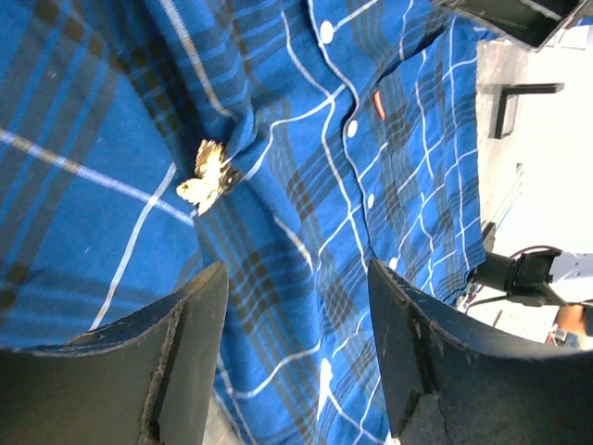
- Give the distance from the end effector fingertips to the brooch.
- 7.4 centimeters
